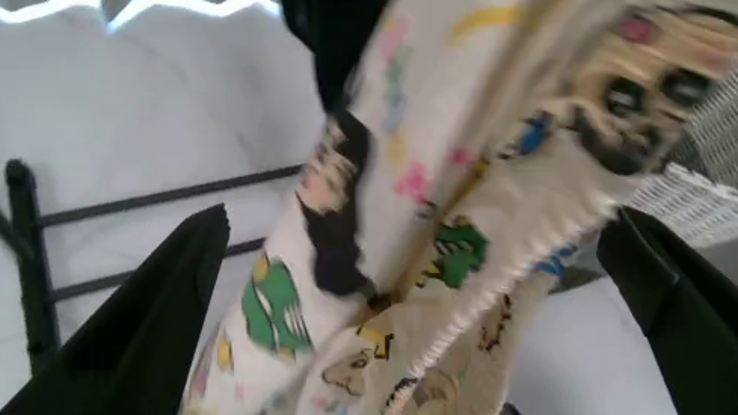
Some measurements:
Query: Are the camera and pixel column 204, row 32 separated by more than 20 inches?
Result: Yep
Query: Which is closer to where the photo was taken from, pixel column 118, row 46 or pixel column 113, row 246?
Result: Pixel column 113, row 246
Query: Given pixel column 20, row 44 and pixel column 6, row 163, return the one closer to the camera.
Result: Pixel column 6, row 163
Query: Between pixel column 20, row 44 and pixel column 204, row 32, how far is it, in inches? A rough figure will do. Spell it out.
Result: Fourteen inches
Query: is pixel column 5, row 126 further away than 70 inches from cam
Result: Nope
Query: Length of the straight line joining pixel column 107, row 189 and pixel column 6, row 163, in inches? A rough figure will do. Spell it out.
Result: Seven inches
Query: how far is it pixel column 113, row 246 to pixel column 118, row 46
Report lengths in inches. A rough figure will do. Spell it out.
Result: Nineteen inches
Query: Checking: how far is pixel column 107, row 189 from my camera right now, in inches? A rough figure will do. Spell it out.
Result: Thirty-four inches
